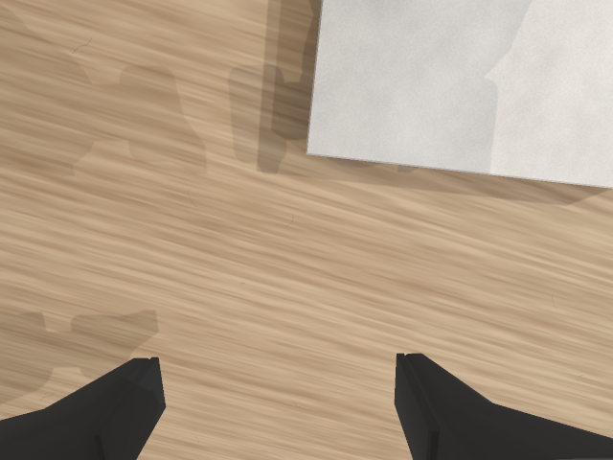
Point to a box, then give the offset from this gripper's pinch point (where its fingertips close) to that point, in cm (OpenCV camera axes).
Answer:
[467, 86], offset (8.5, -11.0, 6.5)

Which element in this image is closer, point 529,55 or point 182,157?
point 529,55

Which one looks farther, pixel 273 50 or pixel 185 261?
pixel 185 261

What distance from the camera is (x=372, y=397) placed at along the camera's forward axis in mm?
234

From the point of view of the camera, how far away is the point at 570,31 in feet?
0.49

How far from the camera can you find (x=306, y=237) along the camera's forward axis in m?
0.21

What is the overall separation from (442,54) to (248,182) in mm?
122

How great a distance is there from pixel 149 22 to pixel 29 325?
0.707 ft

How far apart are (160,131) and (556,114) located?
21.1 cm

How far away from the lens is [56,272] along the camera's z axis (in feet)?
0.71

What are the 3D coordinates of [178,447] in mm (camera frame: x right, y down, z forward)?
(-99, 167, 250)

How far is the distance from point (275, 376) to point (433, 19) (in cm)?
23.2

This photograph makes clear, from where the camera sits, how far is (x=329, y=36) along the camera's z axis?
0.15m

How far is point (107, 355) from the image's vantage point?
23.1 cm

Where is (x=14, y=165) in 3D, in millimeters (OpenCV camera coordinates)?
(-179, -40, 198)

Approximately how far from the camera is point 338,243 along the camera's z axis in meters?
0.21

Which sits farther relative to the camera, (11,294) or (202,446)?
(202,446)

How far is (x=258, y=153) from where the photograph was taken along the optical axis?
0.635 ft
